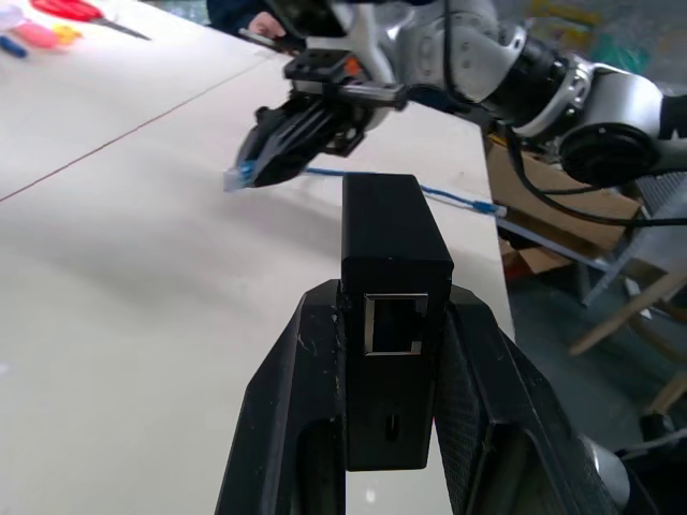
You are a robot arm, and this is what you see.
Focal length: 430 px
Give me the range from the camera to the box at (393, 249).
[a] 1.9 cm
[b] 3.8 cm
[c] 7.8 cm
[c]
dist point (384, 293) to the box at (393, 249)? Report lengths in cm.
0.8 cm
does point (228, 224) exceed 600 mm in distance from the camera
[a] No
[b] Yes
[a]
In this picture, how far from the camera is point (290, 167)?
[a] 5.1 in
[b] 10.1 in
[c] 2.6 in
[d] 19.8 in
[b]
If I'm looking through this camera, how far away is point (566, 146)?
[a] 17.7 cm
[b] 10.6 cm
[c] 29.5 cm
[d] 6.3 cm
[c]
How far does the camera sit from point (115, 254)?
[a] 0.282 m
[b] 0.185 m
[a]
